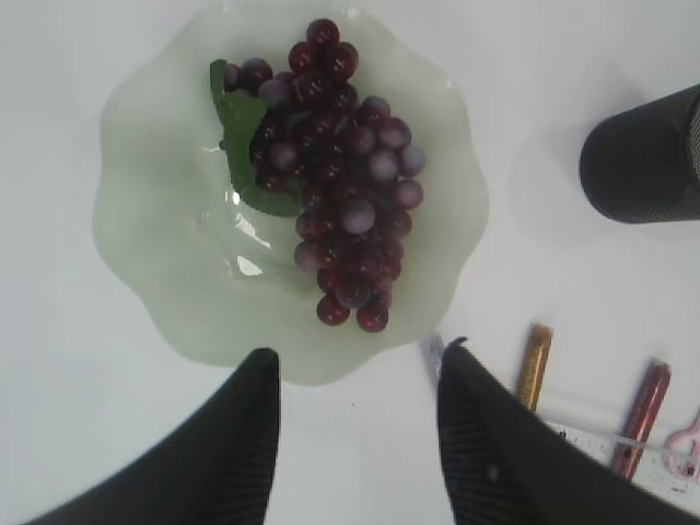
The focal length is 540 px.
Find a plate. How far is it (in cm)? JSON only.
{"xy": [208, 261], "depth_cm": 33.5}
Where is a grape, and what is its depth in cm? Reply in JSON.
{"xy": [358, 212], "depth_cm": 27.2}
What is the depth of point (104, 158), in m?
0.287
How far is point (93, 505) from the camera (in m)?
0.064
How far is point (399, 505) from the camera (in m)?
0.360
